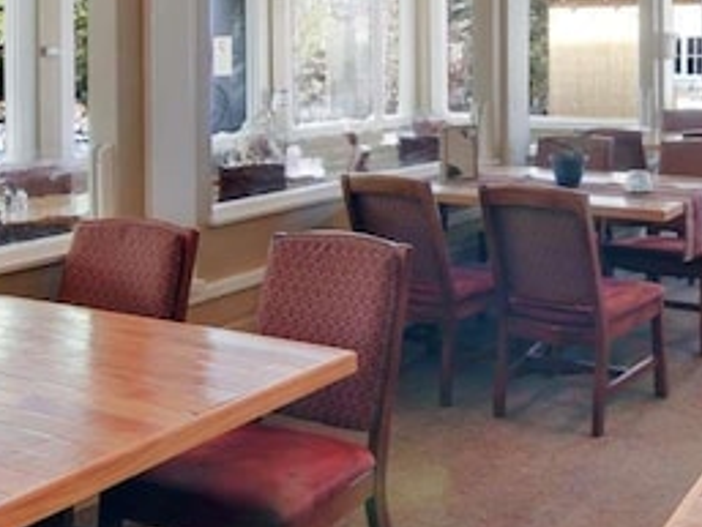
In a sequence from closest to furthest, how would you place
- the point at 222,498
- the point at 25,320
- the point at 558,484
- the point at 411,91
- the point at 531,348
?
the point at 222,498 < the point at 25,320 < the point at 558,484 < the point at 531,348 < the point at 411,91

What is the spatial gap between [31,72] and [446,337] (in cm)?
542

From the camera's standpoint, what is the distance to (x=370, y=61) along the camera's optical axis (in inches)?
478

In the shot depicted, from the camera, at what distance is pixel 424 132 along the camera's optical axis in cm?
632

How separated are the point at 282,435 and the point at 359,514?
0.80 m

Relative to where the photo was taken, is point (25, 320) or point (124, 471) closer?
point (124, 471)

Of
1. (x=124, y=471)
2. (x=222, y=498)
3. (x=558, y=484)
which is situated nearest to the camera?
(x=124, y=471)

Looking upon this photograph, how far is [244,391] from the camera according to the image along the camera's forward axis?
213 cm

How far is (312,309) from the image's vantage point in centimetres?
273

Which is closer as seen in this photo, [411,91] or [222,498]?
[222,498]

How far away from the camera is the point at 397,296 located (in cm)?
259

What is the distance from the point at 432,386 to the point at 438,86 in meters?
8.32

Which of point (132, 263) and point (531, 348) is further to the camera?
point (531, 348)

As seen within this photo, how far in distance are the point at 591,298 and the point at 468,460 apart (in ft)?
2.43

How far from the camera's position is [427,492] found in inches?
139

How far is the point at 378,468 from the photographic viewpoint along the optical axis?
8.69 feet

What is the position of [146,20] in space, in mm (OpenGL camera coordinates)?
(-632, 759, -3737)

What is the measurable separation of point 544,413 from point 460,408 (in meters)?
0.33

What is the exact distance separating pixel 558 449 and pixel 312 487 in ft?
5.60

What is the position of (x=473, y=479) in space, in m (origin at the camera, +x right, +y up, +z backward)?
(0.40, -0.70, -3.64)

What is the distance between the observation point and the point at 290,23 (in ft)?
35.5

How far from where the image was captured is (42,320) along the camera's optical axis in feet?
9.11

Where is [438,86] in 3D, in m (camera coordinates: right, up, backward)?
(0.98, 1.94, -12.63)
